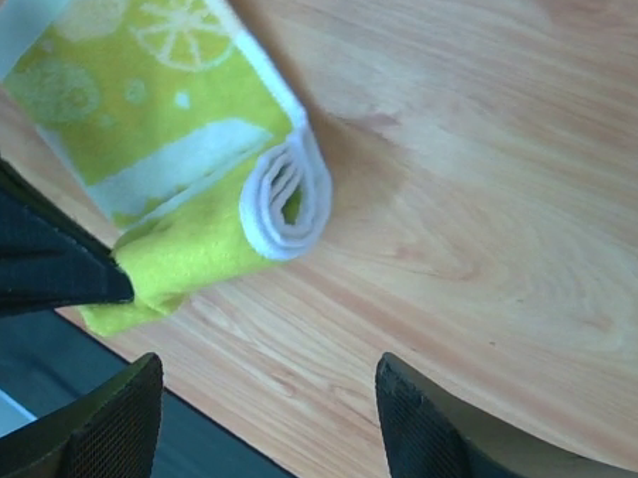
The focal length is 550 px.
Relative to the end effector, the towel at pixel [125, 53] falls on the left.
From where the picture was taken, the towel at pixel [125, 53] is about 24 centimetres away.
